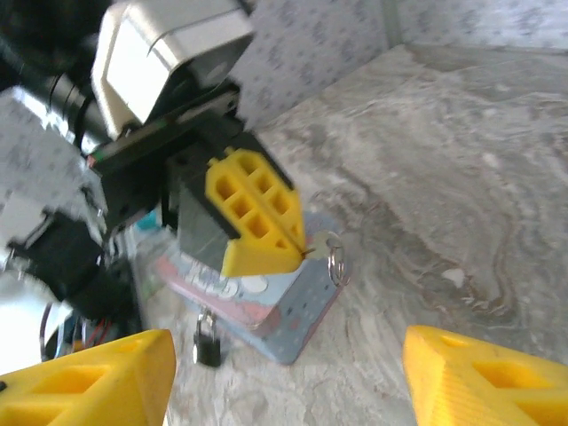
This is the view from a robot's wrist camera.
Determine where the padlock lies with respect to the gripper's fingertips, reporting x, y, z in millimeters with camera axes x right, y down, z forward. (-79, 94, 250)
